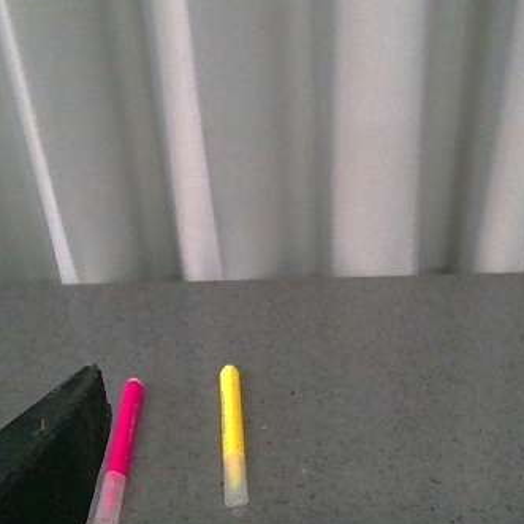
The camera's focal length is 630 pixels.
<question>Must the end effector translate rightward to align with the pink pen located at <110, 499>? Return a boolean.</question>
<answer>false</answer>
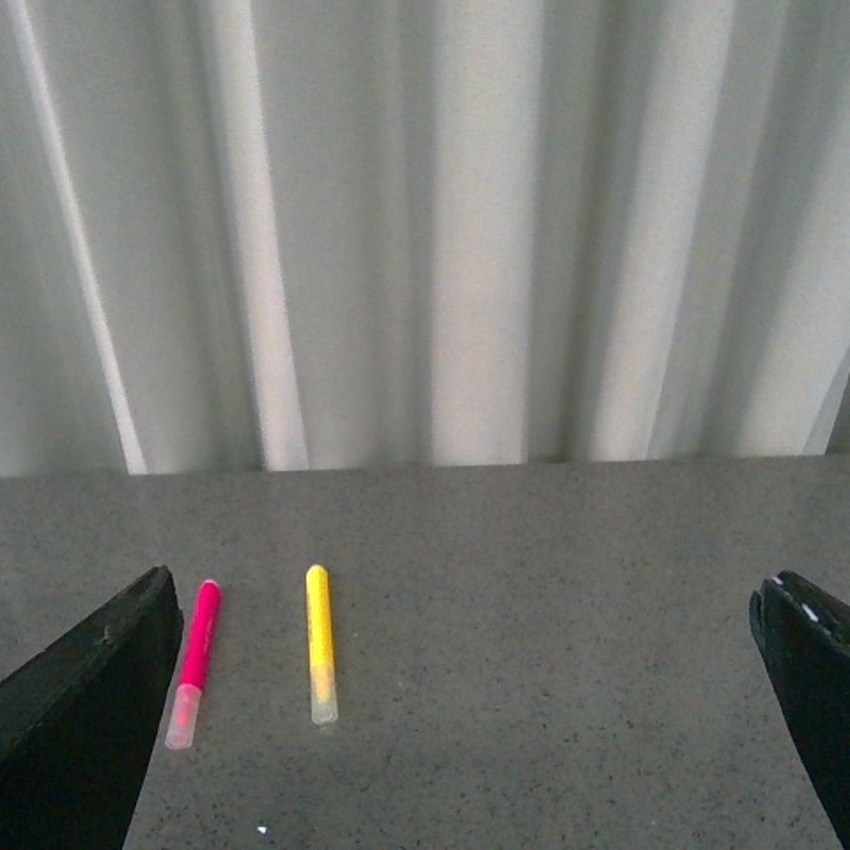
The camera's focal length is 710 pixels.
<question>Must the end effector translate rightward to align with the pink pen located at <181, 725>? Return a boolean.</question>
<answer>false</answer>
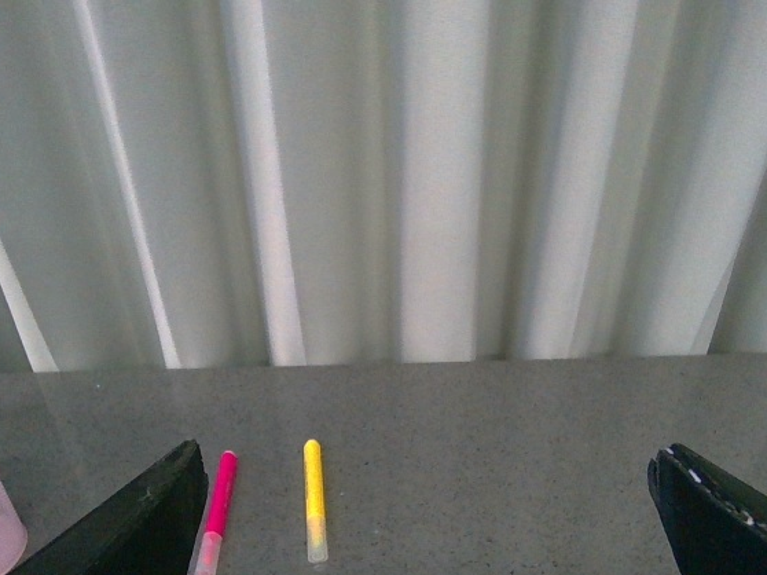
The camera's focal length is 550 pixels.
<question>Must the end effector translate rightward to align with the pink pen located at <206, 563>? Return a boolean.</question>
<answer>false</answer>
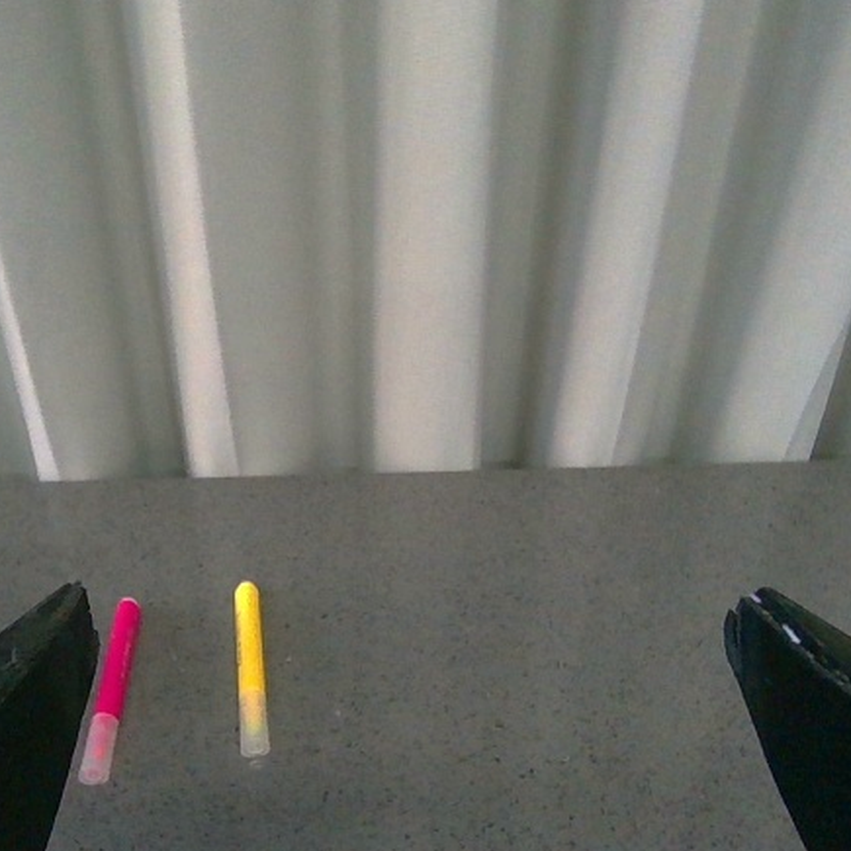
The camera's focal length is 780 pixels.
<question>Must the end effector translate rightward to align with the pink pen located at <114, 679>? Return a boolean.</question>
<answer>false</answer>
